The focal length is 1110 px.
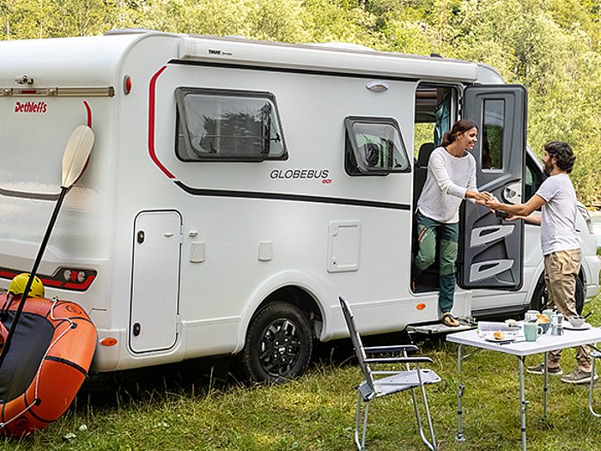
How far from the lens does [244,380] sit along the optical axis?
7.16 m

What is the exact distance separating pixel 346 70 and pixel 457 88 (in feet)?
4.18

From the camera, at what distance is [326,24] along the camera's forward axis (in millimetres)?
44156

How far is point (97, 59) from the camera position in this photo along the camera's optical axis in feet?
20.5

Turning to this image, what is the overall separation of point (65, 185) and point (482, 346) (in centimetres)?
245

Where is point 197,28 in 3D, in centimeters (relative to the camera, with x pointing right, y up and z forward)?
(-291, 553, 3098)

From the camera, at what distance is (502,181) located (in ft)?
26.9

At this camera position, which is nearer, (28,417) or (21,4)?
(28,417)

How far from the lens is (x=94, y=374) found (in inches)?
274

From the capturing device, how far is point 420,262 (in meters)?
8.04

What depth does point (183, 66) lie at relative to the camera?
6497 mm

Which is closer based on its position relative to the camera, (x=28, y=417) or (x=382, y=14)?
(x=28, y=417)

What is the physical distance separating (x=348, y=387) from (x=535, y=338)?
5.67 feet

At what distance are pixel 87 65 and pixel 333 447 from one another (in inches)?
100

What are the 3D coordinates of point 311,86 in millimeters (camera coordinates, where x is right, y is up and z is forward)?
(70, 913, 7240)

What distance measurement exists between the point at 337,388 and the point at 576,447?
5.73 ft

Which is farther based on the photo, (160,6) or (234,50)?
(160,6)

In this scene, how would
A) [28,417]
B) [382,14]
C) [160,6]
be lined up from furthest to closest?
[382,14] > [160,6] > [28,417]

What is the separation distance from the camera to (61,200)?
20.2 ft

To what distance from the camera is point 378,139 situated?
25.0ft

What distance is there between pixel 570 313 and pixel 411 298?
1.27 meters

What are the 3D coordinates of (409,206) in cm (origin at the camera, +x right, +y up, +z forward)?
(78, 13, 788)

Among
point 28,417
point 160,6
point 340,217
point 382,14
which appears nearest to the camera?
point 28,417
